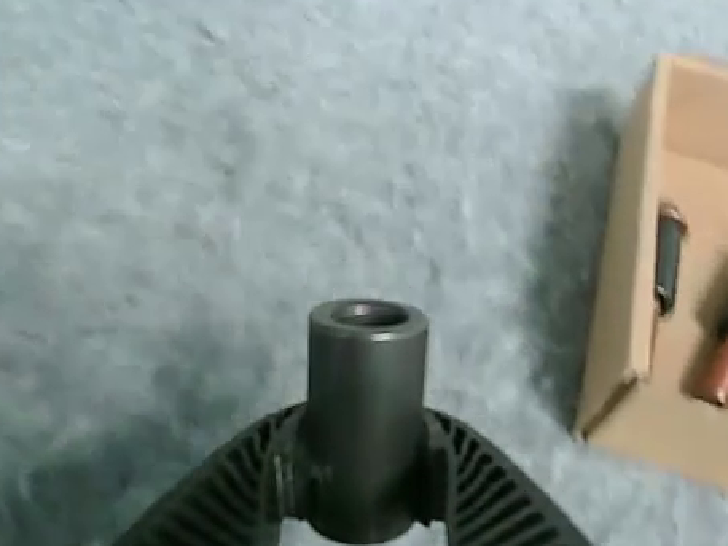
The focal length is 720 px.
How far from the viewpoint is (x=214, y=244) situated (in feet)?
0.758

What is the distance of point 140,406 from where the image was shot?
0.192m

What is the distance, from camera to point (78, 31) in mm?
293

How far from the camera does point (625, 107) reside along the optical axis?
31.5cm

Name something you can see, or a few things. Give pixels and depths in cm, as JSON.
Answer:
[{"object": "black sleeve", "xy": [367, 414], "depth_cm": 11.1}]

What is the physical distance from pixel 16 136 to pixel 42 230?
45 mm

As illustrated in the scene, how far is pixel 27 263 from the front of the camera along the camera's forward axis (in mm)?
218

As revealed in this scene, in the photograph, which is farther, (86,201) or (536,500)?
(86,201)

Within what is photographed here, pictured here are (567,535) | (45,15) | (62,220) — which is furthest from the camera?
(45,15)

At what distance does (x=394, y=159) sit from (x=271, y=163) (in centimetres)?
4.5

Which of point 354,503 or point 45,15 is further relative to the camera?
point 45,15

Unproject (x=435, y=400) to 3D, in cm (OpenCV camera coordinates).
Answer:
(2.1, 3.7, 20.6)

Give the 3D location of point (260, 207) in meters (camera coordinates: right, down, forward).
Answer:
(-0.035, -0.022, 0.244)

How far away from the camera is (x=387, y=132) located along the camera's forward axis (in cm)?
27.9

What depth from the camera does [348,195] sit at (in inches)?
10.01

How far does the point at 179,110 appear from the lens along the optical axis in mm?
270

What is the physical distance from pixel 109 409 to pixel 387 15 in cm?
22.4

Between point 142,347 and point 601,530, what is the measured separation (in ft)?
0.441
